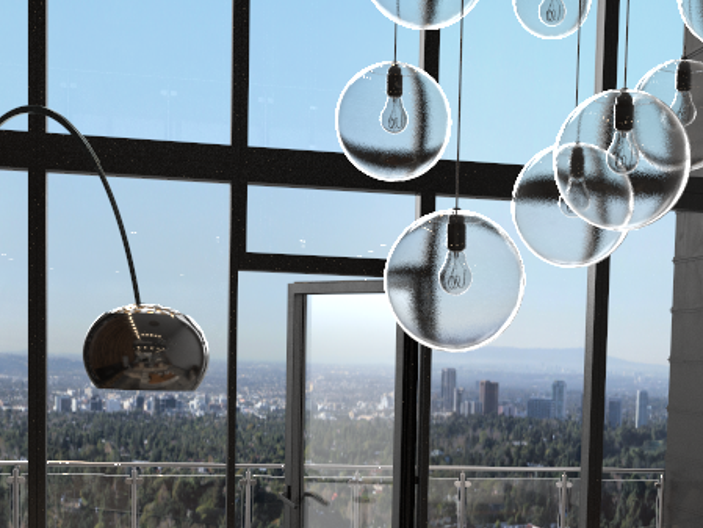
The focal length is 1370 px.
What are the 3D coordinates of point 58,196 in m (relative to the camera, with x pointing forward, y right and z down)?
(6.31, -1.27, -0.28)

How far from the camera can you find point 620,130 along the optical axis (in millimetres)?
2299

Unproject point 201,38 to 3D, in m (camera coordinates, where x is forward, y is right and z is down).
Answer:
(6.44, -0.65, -0.98)

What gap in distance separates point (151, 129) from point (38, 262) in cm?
78

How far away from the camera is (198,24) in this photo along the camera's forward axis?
6442mm

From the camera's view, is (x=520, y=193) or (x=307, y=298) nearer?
(x=520, y=193)

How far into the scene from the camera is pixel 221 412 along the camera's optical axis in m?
6.34

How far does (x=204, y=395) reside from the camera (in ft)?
20.8

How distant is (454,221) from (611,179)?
0.27 meters

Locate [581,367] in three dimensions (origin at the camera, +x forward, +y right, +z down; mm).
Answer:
(6596, 1113, 492)

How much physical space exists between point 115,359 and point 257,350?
20084 millimetres

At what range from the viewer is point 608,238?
261cm

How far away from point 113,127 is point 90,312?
818 millimetres

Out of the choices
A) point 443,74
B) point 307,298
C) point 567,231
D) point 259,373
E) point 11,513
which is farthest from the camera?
point 259,373

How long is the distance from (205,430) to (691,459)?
7.81ft

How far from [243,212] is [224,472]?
1.18 m

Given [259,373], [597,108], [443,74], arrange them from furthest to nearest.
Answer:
[259,373] → [443,74] → [597,108]

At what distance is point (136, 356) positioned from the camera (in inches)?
138

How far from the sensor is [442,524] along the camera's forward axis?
254 inches

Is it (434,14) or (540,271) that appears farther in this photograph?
(540,271)

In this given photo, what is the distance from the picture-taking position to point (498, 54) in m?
6.63

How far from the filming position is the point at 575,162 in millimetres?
2335

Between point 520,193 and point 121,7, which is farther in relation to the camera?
point 121,7
